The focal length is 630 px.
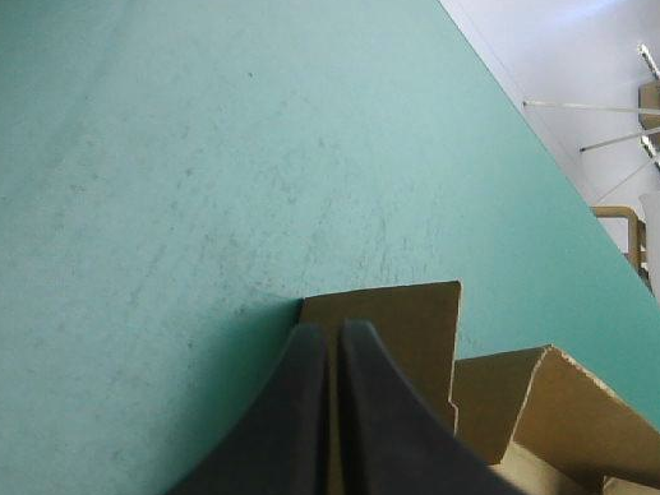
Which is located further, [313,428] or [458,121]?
[458,121]

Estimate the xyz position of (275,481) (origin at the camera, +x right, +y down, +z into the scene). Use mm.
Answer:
(-6, 25, 71)

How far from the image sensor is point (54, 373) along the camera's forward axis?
0.264 meters

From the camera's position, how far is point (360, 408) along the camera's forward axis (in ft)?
0.287

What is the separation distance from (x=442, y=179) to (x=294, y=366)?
455 mm

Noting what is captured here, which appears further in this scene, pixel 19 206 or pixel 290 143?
pixel 290 143

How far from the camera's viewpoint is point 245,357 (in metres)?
0.339

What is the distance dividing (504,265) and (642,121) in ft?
10.498

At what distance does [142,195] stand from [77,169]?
0.034 metres

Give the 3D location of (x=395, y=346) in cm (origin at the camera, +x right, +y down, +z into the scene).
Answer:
(2.9, 4.5, 29.0)

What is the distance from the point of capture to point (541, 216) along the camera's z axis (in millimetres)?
680

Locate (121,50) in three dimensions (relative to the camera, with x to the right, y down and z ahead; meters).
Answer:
(-0.107, -0.101, 0.319)

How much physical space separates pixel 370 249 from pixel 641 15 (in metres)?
4.463

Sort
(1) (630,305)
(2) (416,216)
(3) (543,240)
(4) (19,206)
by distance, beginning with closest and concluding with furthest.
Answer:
(4) (19,206) < (2) (416,216) < (3) (543,240) < (1) (630,305)

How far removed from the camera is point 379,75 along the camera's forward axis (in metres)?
0.498

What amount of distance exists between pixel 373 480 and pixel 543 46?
299.3 centimetres

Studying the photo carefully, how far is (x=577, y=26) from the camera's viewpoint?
3.165m

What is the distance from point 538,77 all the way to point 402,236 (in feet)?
7.990

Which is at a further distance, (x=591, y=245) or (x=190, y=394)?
(x=591, y=245)

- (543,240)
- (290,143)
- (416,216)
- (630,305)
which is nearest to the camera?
(290,143)

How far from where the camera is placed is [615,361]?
74.5cm

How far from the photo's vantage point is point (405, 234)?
47.4cm

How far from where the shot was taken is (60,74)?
0.954 ft
